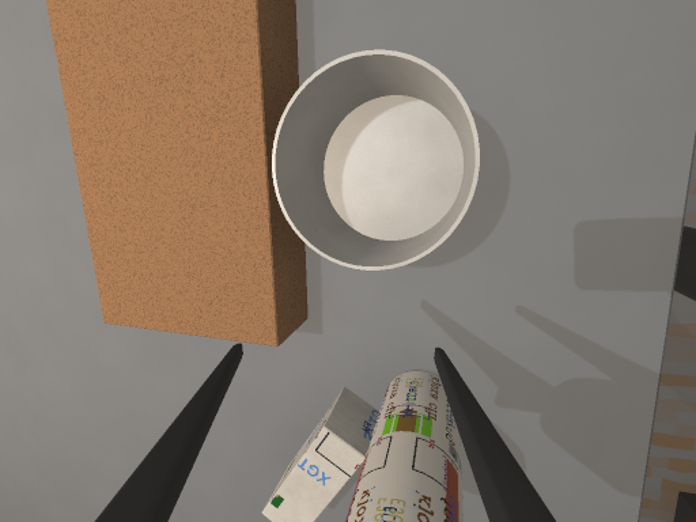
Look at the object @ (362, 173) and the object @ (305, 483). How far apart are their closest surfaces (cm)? approx. 11.7 cm
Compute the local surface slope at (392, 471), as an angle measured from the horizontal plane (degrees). approx. 90 deg
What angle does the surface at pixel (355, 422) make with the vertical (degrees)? approx. 0 deg
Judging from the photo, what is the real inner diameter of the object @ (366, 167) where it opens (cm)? approx. 9.7 cm
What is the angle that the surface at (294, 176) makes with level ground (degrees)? approx. 87 deg
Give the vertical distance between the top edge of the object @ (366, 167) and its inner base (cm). approx. 6.4 cm
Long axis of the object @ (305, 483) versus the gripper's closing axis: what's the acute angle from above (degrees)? approx. 61 deg
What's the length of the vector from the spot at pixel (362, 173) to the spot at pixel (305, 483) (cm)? approx. 21.8 cm
